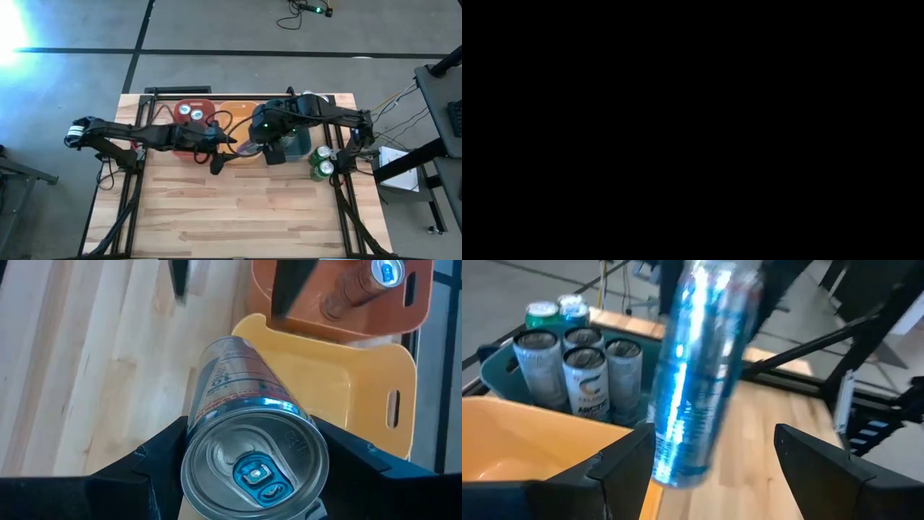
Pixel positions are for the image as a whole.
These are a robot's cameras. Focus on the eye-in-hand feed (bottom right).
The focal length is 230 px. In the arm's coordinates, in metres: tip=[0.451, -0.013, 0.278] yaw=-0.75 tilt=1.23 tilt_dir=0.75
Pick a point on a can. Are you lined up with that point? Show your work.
Can: pixel (704, 367)
Going straight down, the gripper lands at: (693, 488)
Offset right in the image ~ -0.009 m (measured parallel to the ground, though from here the point appears right of the landing spot)
Offset up in the image ~ 0.031 m
Image right, in the arm's axes = (cos(yaw), sin(yaw)) = (cos(-0.75), sin(-0.75)) = (0.732, -0.682)
Image up, in the arm's axes = (-sin(yaw), cos(yaw)) = (0.682, 0.732)
Move = offset right * image right + offset up * image up = -0.009 * (0.732, -0.682) + 0.031 * (0.682, 0.732) = (0.015, 0.029) m
Target = tip + move = (0.451, -0.013) + (0.015, 0.029) = (0.466, 0.016) m
Distance to move = sqrt(0.015**2 + 0.029**2) = 0.033 m
Lined up (within 0.02 m)? 0.033 >= 0.02, so no
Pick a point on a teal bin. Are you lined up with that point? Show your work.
Teal bin: pixel (497, 367)
Going straight down, the gripper lands at: (693, 488)
Offset right in the image ~ -0.271 m
Offset up in the image ~ 0.211 m
Image right, in the arm's axes = (cos(yaw), sin(yaw)) = (cos(-0.75), sin(-0.75)) = (0.732, -0.682)
Image up, in the arm's axes = (-sin(yaw), cos(yaw)) = (0.682, 0.732)
Move = offset right * image right + offset up * image up = -0.271 * (0.732, -0.682) + 0.211 * (0.682, 0.732) = (-0.054, 0.339) m
Target = tip + move = (0.451, -0.013) + (-0.054, 0.339) = (0.397, 0.326) m
Distance to move = sqrt((-0.054)**2 + 0.339**2) = 0.343 m
Lined up (within 0.02 m)? 0.343 >= 0.02, so no
